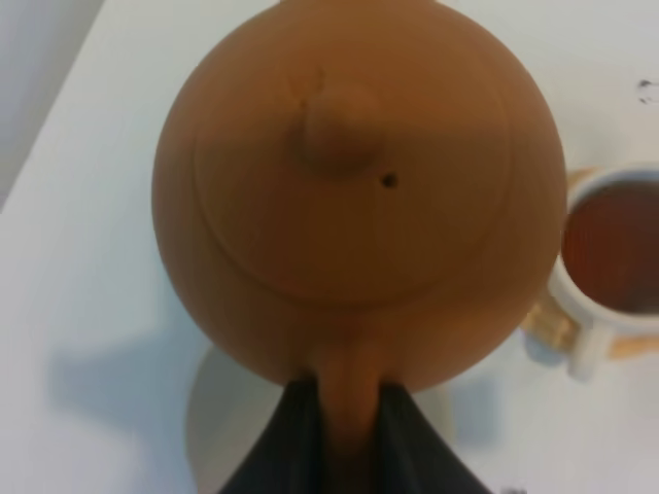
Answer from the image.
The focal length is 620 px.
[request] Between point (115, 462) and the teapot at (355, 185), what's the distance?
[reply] Around 0.217 m.
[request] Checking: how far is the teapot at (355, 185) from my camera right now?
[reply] Around 0.109 m.
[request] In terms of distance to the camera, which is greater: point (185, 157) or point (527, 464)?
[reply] I'd go with point (527, 464).
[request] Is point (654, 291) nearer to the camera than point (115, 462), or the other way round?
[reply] Closer: point (654, 291)
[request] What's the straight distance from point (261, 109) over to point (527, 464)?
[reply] Best guess: 0.173 m.
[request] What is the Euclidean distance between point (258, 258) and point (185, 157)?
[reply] Around 0.025 m.
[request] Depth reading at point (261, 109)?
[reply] Maybe 0.112 m.
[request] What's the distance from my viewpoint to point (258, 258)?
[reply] Its depth is about 0.110 m.
